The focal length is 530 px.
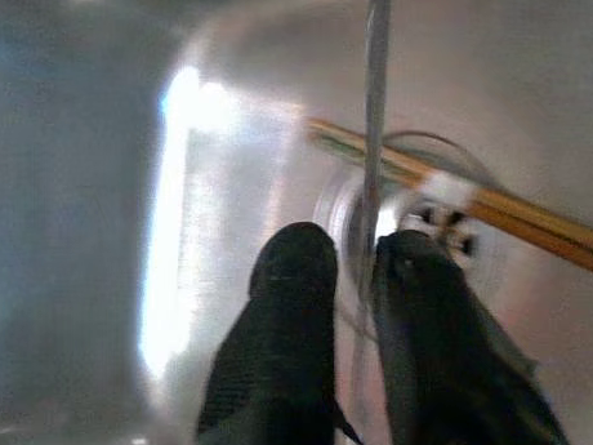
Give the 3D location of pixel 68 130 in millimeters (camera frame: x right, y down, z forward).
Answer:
(-140, -56, 322)

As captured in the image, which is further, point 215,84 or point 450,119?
point 215,84

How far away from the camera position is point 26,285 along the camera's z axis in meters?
0.313

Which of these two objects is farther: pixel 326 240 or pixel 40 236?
pixel 40 236

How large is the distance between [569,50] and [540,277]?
96 millimetres

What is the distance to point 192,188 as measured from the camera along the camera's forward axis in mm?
362

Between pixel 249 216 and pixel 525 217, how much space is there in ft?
0.551

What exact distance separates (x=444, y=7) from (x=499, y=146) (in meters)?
0.077

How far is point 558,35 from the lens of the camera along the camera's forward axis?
0.217m

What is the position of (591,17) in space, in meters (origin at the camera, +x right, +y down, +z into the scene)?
(0.121, -0.084, 0.209)

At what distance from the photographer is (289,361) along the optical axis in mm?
64

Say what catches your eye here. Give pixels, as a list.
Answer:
- thin metal utensil (375, 26)

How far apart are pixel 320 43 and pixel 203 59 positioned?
94 millimetres

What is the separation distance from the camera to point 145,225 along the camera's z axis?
14.15 inches

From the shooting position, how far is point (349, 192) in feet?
0.938

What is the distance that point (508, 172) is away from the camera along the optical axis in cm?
22.7

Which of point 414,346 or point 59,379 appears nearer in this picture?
point 414,346

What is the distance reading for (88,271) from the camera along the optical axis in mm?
337
